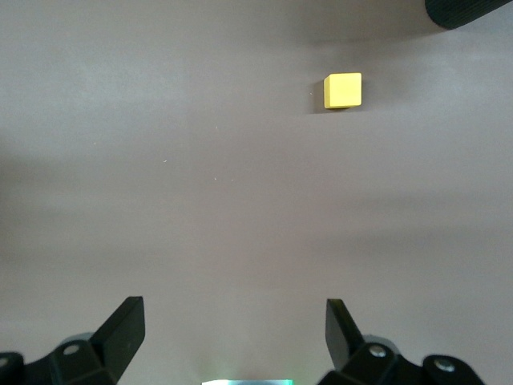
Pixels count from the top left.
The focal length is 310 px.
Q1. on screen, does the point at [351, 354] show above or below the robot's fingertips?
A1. below

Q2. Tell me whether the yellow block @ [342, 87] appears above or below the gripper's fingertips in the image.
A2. above

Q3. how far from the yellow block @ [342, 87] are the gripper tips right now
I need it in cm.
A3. approximately 41.7 centimetres

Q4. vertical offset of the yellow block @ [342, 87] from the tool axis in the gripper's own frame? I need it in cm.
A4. up: 18.7 centimetres

